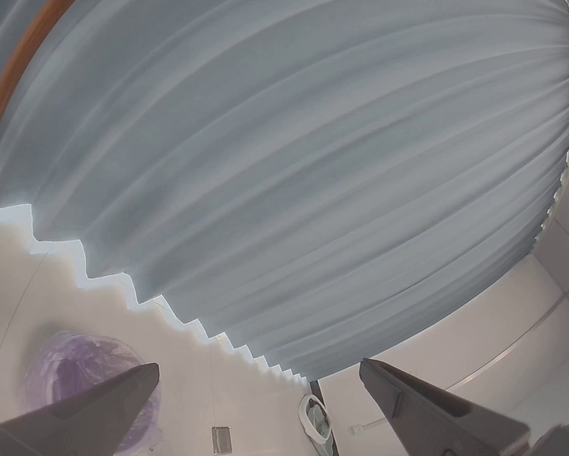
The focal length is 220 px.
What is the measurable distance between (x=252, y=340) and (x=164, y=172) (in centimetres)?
92.1

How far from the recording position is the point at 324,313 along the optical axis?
3.312 ft

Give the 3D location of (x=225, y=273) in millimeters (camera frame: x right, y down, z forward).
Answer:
(-205, 158, 730)

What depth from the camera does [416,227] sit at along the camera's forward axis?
80.4cm

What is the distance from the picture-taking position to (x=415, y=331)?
157.8 cm

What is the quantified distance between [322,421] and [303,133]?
6.591 ft

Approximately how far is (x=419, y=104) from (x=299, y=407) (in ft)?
6.201

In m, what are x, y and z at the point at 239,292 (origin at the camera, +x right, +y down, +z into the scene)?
(-0.163, 0.233, 0.761)

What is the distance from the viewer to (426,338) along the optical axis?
5.303 ft

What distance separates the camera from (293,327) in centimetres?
103.2

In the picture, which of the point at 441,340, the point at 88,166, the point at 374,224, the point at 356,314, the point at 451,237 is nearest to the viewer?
the point at 88,166

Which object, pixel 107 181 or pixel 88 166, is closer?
pixel 88 166

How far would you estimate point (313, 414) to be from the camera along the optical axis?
134.1cm

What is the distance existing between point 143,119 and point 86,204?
0.289m

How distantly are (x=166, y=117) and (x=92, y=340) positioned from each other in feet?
1.497

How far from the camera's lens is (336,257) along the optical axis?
796 millimetres

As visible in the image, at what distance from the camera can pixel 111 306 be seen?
544 millimetres

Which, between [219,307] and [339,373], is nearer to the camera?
[219,307]

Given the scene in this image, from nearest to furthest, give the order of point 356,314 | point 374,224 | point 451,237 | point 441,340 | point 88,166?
point 88,166, point 374,224, point 451,237, point 356,314, point 441,340

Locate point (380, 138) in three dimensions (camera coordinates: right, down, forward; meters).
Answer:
(0.261, -0.244, 0.561)

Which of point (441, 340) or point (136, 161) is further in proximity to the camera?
point (441, 340)

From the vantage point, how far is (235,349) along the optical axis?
108.1 centimetres

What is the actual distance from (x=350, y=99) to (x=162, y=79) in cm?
37.1
